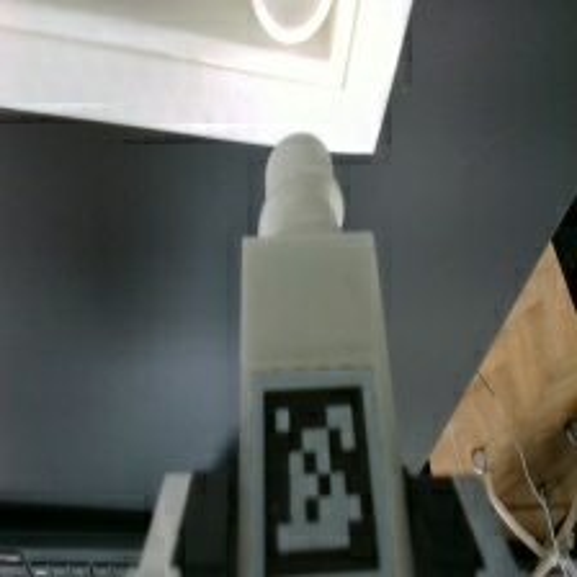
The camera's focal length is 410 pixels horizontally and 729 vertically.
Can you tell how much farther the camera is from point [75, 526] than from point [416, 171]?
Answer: 7.3 in
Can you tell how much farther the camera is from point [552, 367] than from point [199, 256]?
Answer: 70.1 in
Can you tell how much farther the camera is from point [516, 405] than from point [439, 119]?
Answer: 77.1 in
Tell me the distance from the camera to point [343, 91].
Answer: 6.8 in
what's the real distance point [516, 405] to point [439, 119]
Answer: 90.2 in
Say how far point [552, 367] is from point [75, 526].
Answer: 87.4 in
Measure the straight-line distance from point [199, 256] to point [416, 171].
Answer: 5.3 in
